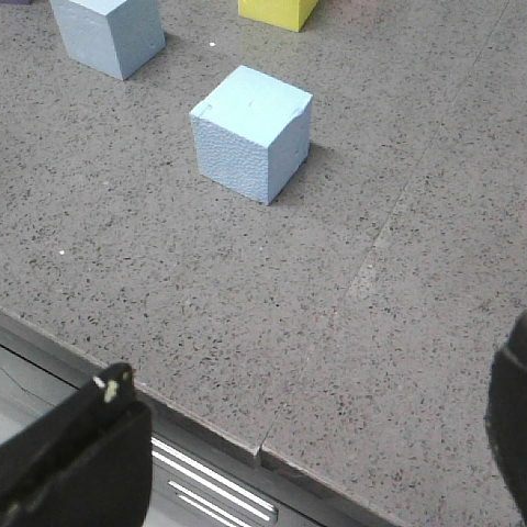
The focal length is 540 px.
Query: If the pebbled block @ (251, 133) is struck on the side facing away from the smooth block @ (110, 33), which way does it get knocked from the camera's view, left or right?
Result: left
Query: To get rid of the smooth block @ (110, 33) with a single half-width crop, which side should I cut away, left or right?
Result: left
